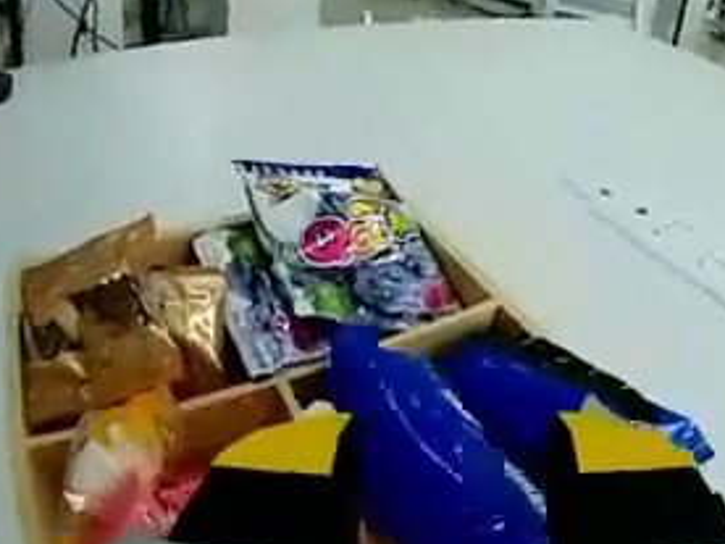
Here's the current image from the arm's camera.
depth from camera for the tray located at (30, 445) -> 6.2 inches.
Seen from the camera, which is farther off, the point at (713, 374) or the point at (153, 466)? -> The point at (713, 374).
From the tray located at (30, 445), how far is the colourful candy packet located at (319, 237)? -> 5.7 inches.
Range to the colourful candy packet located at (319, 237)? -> 9.1 inches.
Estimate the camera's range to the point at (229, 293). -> 8.8 inches.
